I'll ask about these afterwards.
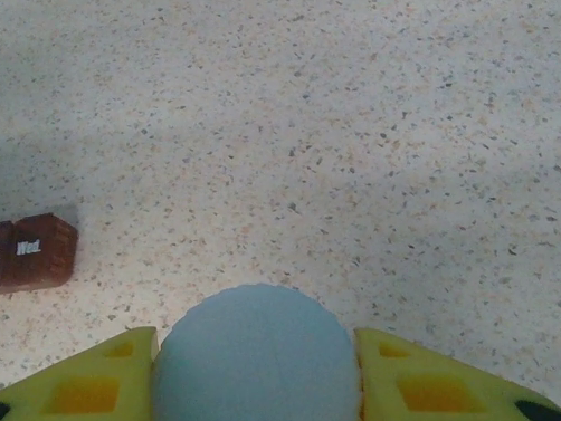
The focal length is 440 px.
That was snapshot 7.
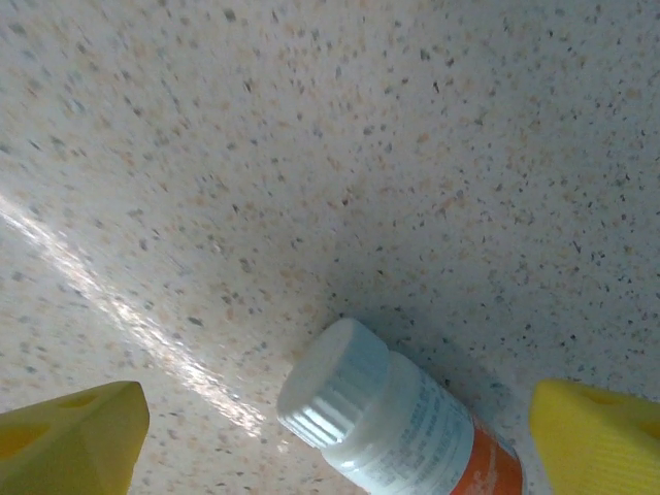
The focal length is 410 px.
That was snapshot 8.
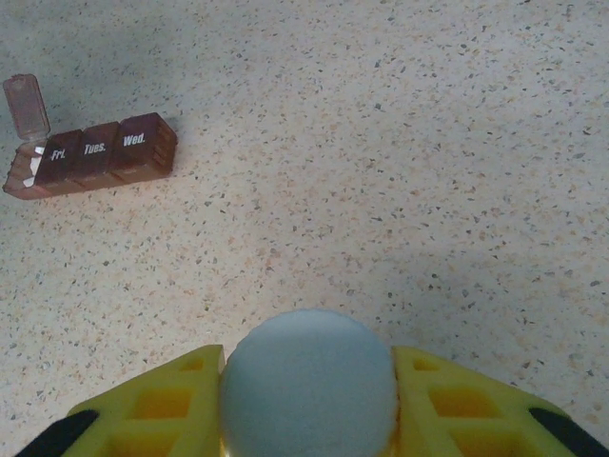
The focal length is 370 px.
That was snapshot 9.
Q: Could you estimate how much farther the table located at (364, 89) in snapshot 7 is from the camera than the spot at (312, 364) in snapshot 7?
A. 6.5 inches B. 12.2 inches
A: A. 6.5 inches
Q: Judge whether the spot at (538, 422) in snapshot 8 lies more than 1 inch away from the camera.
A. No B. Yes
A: B. Yes
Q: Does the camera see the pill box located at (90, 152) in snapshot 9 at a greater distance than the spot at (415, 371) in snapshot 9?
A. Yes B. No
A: A. Yes
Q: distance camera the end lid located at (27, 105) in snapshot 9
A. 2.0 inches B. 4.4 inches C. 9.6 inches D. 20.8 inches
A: C. 9.6 inches
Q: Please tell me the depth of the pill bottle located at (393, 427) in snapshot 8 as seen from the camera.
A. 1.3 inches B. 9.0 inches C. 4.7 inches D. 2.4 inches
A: C. 4.7 inches
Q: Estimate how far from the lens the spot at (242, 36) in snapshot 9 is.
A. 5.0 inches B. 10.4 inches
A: B. 10.4 inches
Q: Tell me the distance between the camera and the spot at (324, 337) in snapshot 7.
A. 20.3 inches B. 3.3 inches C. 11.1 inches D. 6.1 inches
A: B. 3.3 inches
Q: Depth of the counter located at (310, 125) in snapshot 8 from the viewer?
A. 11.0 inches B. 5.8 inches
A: B. 5.8 inches
